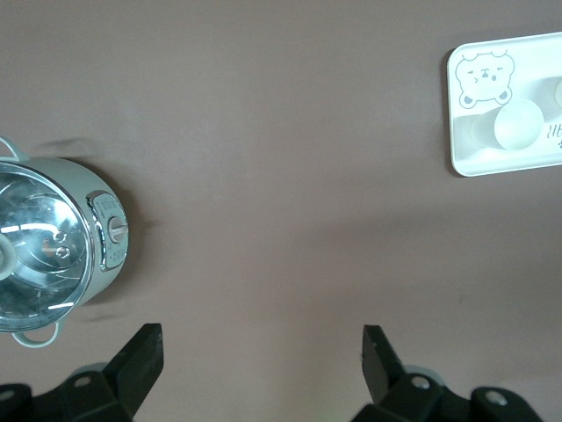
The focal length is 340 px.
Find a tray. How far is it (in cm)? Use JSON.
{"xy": [490, 74], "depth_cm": 57.9}
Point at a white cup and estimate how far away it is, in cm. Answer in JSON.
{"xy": [512, 127], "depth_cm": 51.1}
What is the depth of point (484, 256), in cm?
63.4
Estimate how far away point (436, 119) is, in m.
0.591
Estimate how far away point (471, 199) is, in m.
0.616
